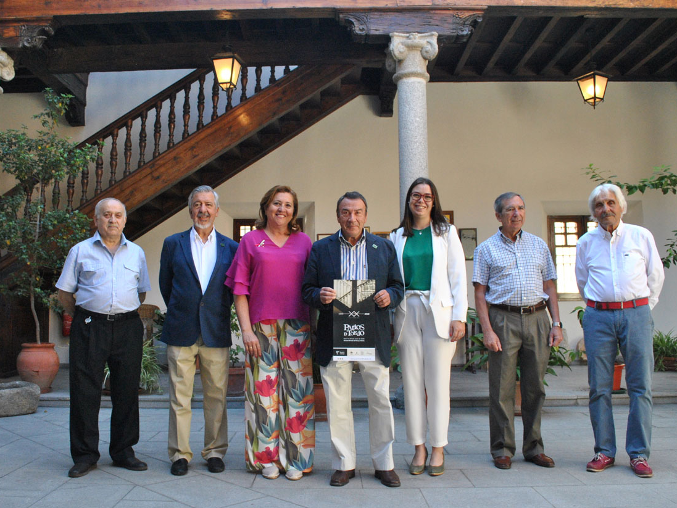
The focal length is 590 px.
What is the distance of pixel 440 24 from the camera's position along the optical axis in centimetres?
596

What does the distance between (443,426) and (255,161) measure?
6346 mm

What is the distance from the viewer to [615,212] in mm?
3797

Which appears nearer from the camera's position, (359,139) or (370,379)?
(370,379)

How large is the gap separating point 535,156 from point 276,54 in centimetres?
447

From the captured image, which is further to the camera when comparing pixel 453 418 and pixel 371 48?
pixel 371 48

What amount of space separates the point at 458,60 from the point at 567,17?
1827 millimetres

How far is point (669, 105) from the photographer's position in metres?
9.32

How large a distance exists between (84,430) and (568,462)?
312cm

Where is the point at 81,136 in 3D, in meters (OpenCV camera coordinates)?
(-3.95, -1.81, 9.09)

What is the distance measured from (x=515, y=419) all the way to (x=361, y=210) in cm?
291

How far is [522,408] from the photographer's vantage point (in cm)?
388

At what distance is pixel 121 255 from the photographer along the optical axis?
3.88 m

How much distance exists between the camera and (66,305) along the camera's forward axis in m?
3.88

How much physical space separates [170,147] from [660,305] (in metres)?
7.68

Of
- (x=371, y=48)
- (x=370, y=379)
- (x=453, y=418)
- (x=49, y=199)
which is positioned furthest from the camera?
(x=49, y=199)

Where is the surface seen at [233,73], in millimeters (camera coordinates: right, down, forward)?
(-1170, -2017, 6575)

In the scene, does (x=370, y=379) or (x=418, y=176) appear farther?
(x=418, y=176)

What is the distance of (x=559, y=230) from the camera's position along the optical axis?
9527 mm

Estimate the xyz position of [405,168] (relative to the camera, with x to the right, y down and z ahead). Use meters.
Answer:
(0.69, -0.87, 5.99)

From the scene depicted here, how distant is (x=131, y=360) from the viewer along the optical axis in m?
3.84

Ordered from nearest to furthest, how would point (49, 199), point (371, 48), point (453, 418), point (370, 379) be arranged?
point (370, 379) → point (453, 418) → point (371, 48) → point (49, 199)

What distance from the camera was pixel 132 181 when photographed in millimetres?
7201
